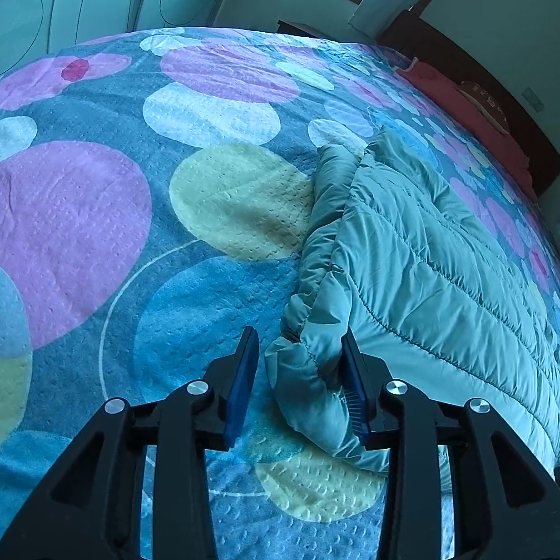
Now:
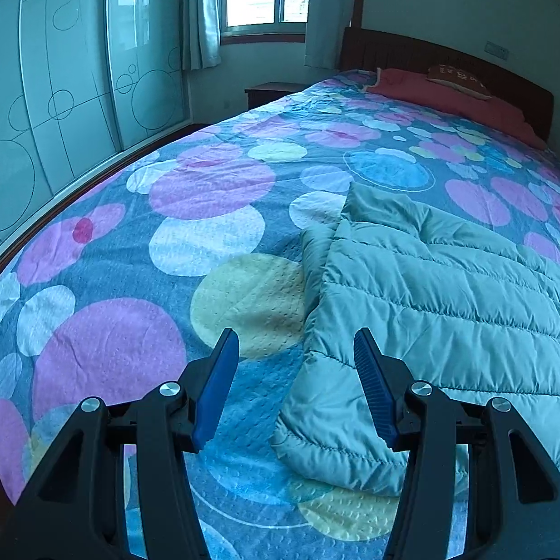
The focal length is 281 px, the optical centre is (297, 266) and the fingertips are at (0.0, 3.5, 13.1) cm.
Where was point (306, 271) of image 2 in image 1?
[322, 185]
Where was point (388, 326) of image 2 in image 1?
[403, 273]
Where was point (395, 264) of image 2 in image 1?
[420, 215]
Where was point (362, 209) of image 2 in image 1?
[389, 154]
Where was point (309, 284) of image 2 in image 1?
[324, 198]
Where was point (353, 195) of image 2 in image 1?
[382, 137]
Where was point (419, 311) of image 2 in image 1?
[434, 270]
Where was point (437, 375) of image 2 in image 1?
[438, 343]
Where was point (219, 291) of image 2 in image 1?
[213, 169]
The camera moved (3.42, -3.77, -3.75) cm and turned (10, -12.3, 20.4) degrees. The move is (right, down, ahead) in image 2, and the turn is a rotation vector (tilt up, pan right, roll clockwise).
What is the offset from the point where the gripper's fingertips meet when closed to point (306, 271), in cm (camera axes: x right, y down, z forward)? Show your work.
Match in image 1: (322, 185)
Lens distortion: small
With the camera's turn undone = (322, 185) rotated by (-10, 12.3, -20.4) degrees = (360, 219)
Disparity in x = 360 − 306 = 54 px
Pixels from centre = 360 − 297 = 63 px
Depth = (focal length × move right − pixels from centre × move ahead) / disparity = (281 × 3.42 − 63 × (-3.75)) / 54 = (961.02 − (-236.25)) / 54 = 1197.27 / 54 = 22.2 cm
Right of the camera = (x − centre x) × depth / focal length = (306 − 297) × 22.2 / 281 = 0.7 cm
Down from the camera = (y − centre y) × depth / focal length = (271 − 266) × 22.2 / 281 = 0.4 cm
Offset = (right, down, depth) − fingertips = (0.7, 0.4, 22.2) − (0.0, 3.5, 13.1) = (0.7, -3.1, 9.1) cm
Between the fingers? no
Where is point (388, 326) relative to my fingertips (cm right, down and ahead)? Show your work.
Match in image 1: (403, 273)
Lens distortion: small
With the camera's turn undone = (403, 273) rotated by (-10, 12.3, -20.4) degrees = (484, 271)
Disparity in x = 484 − 388 = 96 px
Pixels from centre = 484 − 297 = 187 px
Depth = (focal length × move right − pixels from centre × move ahead) / disparity = (281 × 3.42 − 187 × (-3.75)) / 96 = (961.02 − (-701.25)) / 96 = 1662.27 / 96 = 17.3 cm
Right of the camera ≈ 5.9 cm
Down from the camera ≈ 3.9 cm
Offset = (right, down, depth) − fingertips = (5.9, 3.9, 17.3) − (0.0, 3.5, 13.1) = (5.9, 0.4, 4.2) cm
Between the fingers? no
